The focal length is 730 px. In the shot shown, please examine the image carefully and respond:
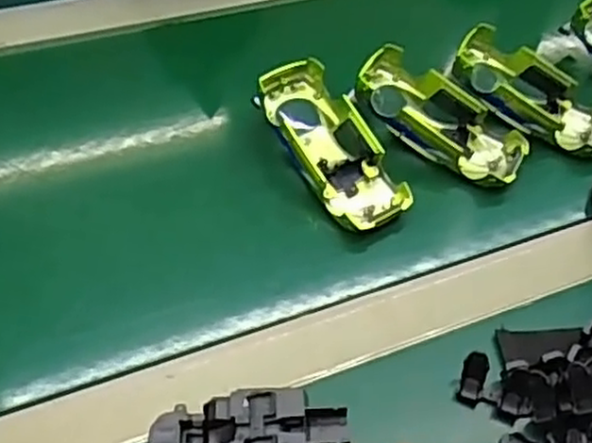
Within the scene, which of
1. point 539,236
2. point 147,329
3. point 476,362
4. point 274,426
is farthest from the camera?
point 539,236

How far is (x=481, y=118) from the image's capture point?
1.802ft

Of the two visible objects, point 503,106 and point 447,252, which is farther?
point 503,106

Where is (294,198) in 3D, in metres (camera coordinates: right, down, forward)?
(-0.001, -0.016, 0.516)

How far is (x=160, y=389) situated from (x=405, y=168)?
0.783 ft

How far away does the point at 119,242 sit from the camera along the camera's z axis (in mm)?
475

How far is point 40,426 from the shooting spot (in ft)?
1.27

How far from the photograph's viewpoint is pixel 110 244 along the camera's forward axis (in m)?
0.47

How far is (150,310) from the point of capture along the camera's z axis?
459 millimetres

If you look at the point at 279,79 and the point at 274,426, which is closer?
the point at 274,426

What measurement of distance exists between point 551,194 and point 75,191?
338 millimetres

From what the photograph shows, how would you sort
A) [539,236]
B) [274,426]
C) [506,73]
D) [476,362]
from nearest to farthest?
[274,426] → [476,362] → [539,236] → [506,73]

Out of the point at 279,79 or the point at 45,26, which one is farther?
the point at 45,26

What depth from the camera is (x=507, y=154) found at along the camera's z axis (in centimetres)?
53.9

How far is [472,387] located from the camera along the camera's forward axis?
408 mm

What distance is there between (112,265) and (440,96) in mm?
271

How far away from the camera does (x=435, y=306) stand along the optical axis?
1.476 ft

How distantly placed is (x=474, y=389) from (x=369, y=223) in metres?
0.13

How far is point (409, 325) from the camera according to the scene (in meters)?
0.44

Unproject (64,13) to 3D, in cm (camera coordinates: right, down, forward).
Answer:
(-18.9, -17.1, 60.2)

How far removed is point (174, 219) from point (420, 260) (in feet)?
0.55

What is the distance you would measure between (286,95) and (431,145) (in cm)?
11.1

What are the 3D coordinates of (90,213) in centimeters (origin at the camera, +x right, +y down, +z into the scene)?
(-13.4, -0.5, 47.7)
